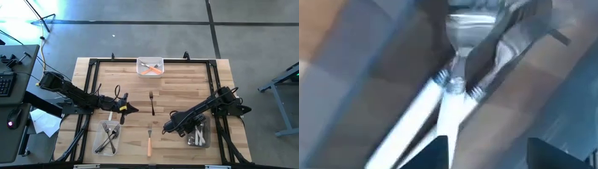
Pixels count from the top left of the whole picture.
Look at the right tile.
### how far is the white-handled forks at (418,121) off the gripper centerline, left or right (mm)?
left by 44 millimeters

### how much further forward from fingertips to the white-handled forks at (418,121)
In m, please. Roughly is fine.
0.07 meters

